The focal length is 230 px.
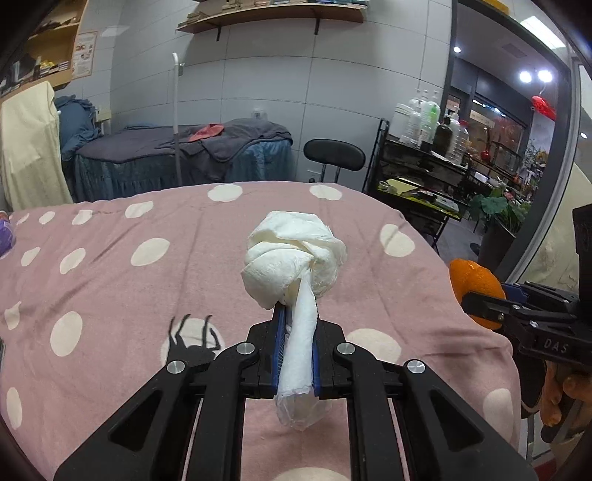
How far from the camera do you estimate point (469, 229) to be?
101.86 inches

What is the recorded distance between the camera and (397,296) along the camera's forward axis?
0.29 meters

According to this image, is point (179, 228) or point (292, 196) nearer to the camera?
point (179, 228)

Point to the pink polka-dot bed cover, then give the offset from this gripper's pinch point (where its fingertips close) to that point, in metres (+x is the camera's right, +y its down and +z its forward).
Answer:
(111,281), offset (-0.259, 0.011, 0.106)

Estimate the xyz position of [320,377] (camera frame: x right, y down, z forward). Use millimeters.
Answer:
(8, 42, 65)

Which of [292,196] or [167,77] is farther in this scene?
[167,77]

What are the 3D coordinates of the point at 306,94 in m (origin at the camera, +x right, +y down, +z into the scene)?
(0.050, -0.872, 1.072)

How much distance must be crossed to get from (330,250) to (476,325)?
0.800 ft

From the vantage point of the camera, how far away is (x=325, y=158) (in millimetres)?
1056

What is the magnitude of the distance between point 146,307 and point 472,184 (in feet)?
14.18

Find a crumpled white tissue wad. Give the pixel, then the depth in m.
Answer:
(292,255), 0.116 m

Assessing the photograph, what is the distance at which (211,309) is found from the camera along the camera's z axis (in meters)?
0.22

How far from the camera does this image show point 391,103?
0.94m

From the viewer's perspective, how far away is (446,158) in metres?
0.66

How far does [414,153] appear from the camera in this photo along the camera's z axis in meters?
0.67

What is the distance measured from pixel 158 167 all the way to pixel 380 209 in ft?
2.77

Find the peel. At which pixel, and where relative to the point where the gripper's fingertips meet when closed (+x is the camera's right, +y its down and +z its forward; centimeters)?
(476, 285), offset (13.8, -0.6, 0.4)

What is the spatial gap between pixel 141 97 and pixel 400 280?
2.38 metres

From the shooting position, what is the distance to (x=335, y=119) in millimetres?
1105

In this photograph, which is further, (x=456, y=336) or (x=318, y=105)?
(x=318, y=105)
